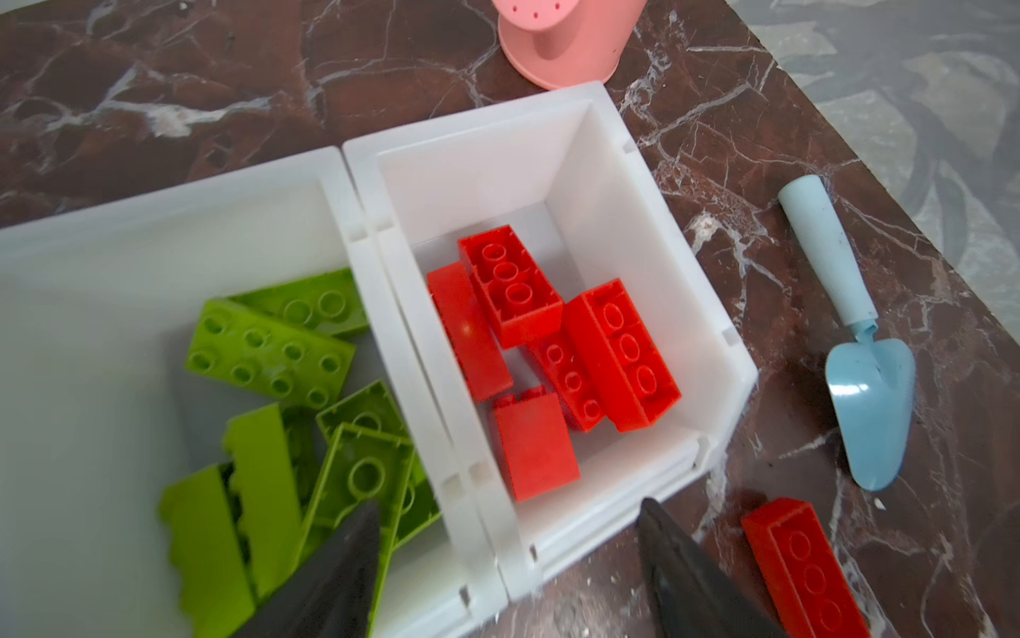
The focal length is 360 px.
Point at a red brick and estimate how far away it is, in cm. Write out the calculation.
Position in the image: (533, 442)
Opposite edges: (503, 452), (569, 434)
Size in the image = √((569 − 503)² + (452 − 434)²) = 68 px
True size ≈ 3.2 cm
Distance from the camera = focal length × true size / size in the image = 360 × 3.2 / 68 = 16.9 cm
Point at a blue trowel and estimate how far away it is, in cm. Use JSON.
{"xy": [872, 397], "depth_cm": 21.8}
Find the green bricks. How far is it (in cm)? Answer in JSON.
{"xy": [270, 354], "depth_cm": 16.1}
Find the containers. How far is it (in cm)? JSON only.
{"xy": [618, 221], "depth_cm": 17.5}
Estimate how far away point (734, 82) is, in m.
0.299
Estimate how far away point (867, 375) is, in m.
0.218
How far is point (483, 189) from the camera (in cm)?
18.8
